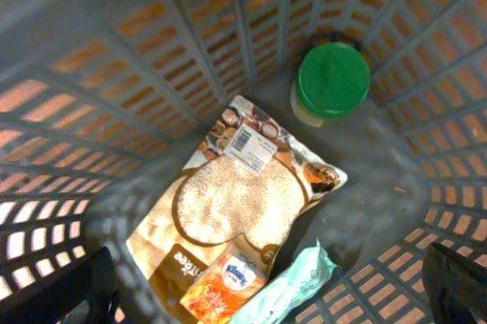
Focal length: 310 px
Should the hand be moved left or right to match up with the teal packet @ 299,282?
Confirmed: right.
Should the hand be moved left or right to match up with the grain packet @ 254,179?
Confirmed: left.
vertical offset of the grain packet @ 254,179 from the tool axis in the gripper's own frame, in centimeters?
Go 10 cm down.
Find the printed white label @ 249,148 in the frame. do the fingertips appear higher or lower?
The fingertips are lower in the frame.
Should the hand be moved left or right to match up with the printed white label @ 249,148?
Confirmed: left.
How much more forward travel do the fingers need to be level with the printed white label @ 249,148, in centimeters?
About 24 cm, forward only.
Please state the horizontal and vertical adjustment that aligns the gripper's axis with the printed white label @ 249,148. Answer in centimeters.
Go 2 cm left and 7 cm down.
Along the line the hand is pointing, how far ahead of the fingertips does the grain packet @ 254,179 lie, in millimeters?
222 mm more.
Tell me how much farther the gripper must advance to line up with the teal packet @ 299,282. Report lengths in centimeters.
Roughly 14 cm ahead of the tips.
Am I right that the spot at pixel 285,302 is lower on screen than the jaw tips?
Yes.
